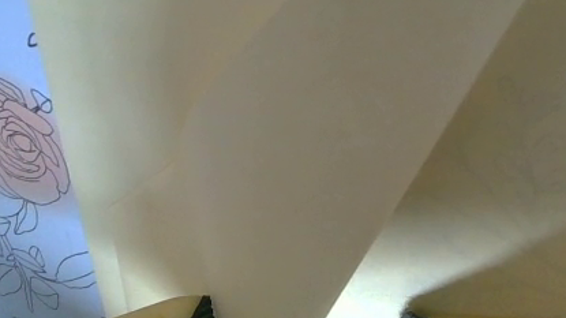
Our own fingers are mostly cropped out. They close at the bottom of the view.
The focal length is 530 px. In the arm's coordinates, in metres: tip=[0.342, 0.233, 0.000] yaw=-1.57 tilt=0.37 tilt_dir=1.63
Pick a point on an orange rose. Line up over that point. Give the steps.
Orange rose: at (17, 152)
Spot straight below the gripper: (329, 317)
Offset right in the picture ≈ -0.067 m
Offset up in the picture ≈ 0.020 m
Picture right, in the arm's axes = (cos(yaw), sin(yaw)) = (cos(-1.57), sin(-1.57)) = (0.001, -1.000)
Picture up, in the arm's axes = (-sin(yaw), cos(yaw)) = (1.000, 0.001)
Move = offset right · picture right + offset up · picture up = -0.067 · (0.001, -1.000) + 0.020 · (1.000, 0.001) = (0.020, 0.067) m
Target = tip + move = (0.342, 0.233) + (0.020, 0.067) = (0.362, 0.300) m
Length of the move = √(0.020² + 0.067²) = 0.070 m
Lined up already (within 0.02 m)? 0.070 ≥ 0.02, so no
